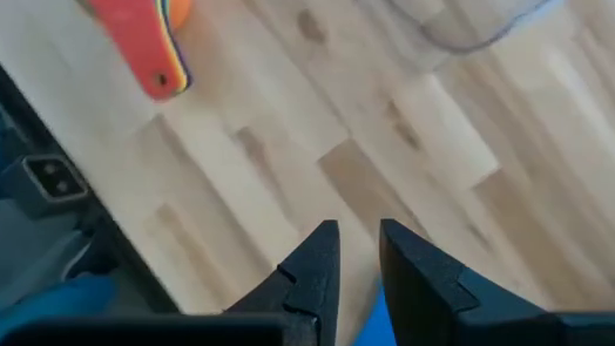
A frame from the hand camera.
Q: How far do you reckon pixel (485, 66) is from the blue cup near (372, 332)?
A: The 3D distance between pixel (485, 66) and the blue cup near (372, 332) comes to 25.6cm.
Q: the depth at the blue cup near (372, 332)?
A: The camera depth at the blue cup near (372, 332) is 33.4cm.
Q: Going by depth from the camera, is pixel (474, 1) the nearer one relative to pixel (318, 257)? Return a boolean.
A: False
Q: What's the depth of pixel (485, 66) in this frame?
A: The depth of pixel (485, 66) is 33.0cm.
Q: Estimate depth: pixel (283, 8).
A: The distance between the lens and pixel (283, 8) is 34.3cm.
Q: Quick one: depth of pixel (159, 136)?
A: The distance between the lens and pixel (159, 136) is 35.6cm.
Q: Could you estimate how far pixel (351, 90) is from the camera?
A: The camera's distance to pixel (351, 90) comes out to 34.0cm.
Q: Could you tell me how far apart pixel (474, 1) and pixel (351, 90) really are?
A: Taking depth into account, pixel (474, 1) and pixel (351, 90) are 13.5cm apart.
